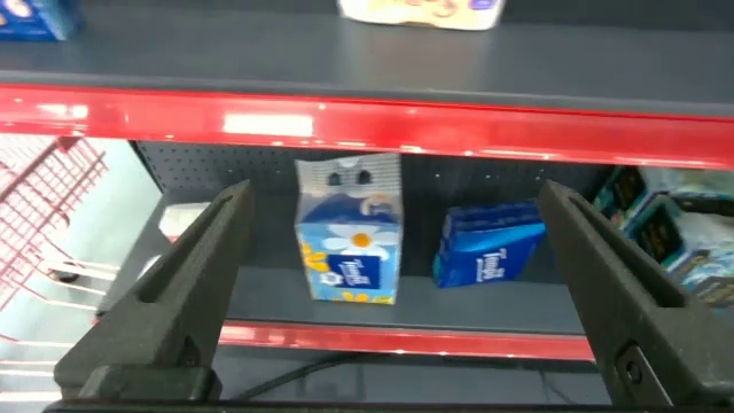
1. the blue pack at (487,248), width
I need it in centimeters.
16
2. What's the camera depth reading for the daisy-print tissue box at (351,235)? I need it in centimeters.
52
3. Say the depth of the blue pack at (487,248). I need it in centimeters.
60
